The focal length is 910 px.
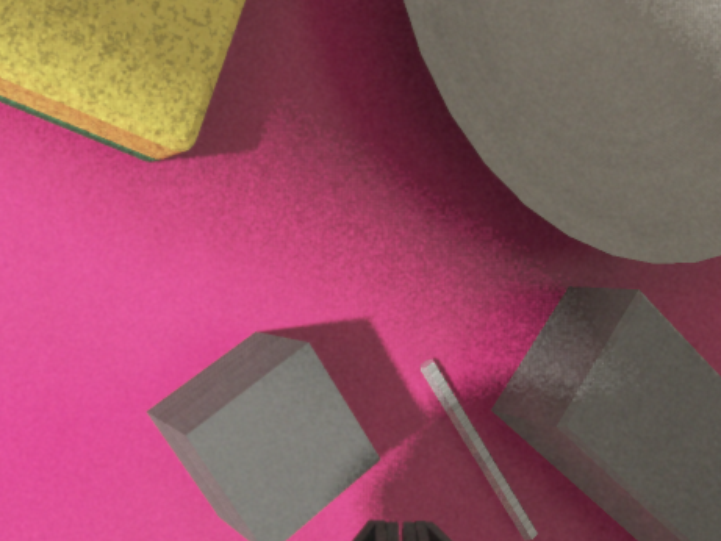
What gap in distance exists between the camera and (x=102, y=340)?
0.188 meters

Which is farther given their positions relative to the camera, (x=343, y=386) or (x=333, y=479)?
(x=343, y=386)

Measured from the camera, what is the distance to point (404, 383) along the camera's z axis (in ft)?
0.727

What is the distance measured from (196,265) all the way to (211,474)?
1.92 inches

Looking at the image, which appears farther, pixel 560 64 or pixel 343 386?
pixel 560 64

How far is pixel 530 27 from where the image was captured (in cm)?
23.3

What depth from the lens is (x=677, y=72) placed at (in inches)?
10.10

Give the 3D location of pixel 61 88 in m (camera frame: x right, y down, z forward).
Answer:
(-0.052, -0.032, 0.160)

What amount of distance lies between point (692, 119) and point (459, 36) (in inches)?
3.36

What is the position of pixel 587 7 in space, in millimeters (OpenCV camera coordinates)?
(60, -70, 241)

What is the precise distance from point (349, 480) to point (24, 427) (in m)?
0.066

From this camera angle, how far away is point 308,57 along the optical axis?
0.209 m

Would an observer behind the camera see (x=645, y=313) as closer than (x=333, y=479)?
No

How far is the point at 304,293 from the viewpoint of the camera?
209 mm

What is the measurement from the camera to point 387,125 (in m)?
0.218

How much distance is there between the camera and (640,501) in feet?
0.724

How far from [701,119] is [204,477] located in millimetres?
171
